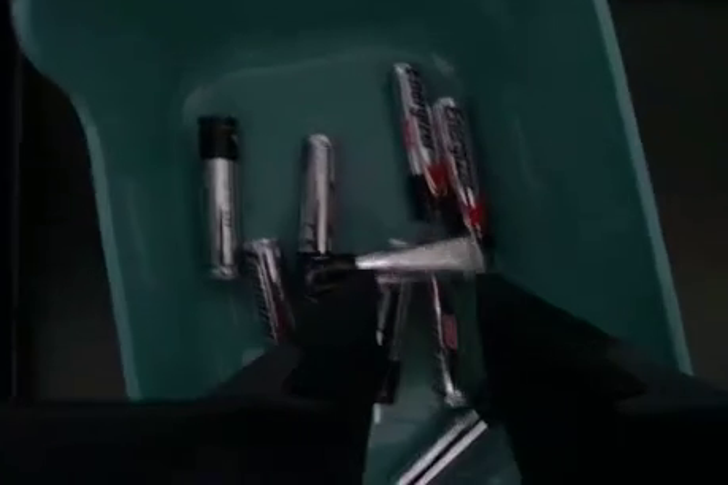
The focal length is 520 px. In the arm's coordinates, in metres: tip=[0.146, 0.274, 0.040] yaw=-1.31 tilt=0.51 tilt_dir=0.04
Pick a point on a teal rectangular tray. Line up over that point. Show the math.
Teal rectangular tray: at (75, 57)
Going straight down, the gripper lands at: (405, 291)
Gap right in the picture ≈ -0.072 m
Gap up in the picture ≈ 0.047 m
Picture right, in the arm's axes = (cos(yaw), sin(yaw)) = (cos(-1.31), sin(-1.31)) = (0.258, -0.966)
Picture up, in the arm's axes = (-sin(yaw), cos(yaw)) = (0.966, 0.258)
Move = gap right × picture right + gap up × picture up = -0.072 × (0.258, -0.966) + 0.047 × (0.966, 0.258) = (0.027, 0.082) m
Target = tip + move = (0.146, 0.274) + (0.027, 0.082) = (0.173, 0.356) m
Length of the move = √(0.027² + 0.082²) = 0.086 m
Lined up already (within 0.02 m)? 0.086 ≥ 0.02, so no
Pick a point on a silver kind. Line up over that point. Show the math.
Silver kind: at (316, 192)
Going straight down, the gripper lands at: (405, 291)
Gap right in the picture ≈ -0.023 m
Gap up in the picture ≈ 0.027 m
Picture right, in the arm's axes = (cos(yaw), sin(yaw)) = (cos(-1.31), sin(-1.31)) = (0.258, -0.966)
Picture up, in the arm's axes = (-sin(yaw), cos(yaw)) = (0.966, 0.258)
Move = gap right × picture right + gap up × picture up = -0.023 × (0.258, -0.966) + 0.027 × (0.966, 0.258) = (0.020, 0.029) m
Target = tip + move = (0.146, 0.274) + (0.020, 0.029) = (0.166, 0.303) m
Length of the move = √(0.020² + 0.029²) = 0.035 m
Lined up already (within 0.02 m)? 0.035 ≥ 0.02, so no
